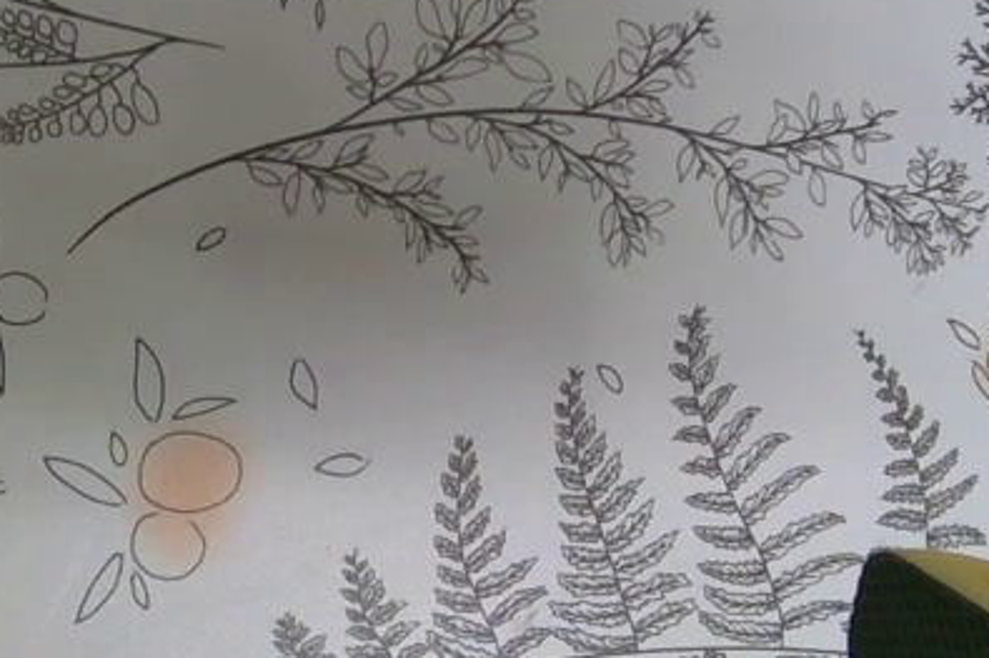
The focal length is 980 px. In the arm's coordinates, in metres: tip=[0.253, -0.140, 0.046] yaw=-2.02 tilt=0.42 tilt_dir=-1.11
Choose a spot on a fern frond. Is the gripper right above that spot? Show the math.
Fern frond: at (622, 569)
Where the gripper would land: (300, 477)
Error right in the image ~ 0.046 m
Error up in the image ~ -0.019 m
Image right, in the arm's axes = (cos(yaw), sin(yaw)) = (cos(-2.02), sin(-2.02)) = (-0.434, -0.901)
Image up, in the arm's axes = (-sin(yaw), cos(yaw)) = (0.901, -0.434)
Move = error right * image right + error up * image up = 0.046 * (-0.434, -0.901) + (-0.019) * (0.901, -0.434) = (-0.037, -0.033) m
Goal = tip + move = (0.253, -0.140) + (-0.037, -0.033) = (0.216, -0.173) m
Length of the move = sqrt((-0.037)**2 + (-0.033)**2) = 0.050 m
Lined up (within 0.02 m)? 0.050 >= 0.02, so no
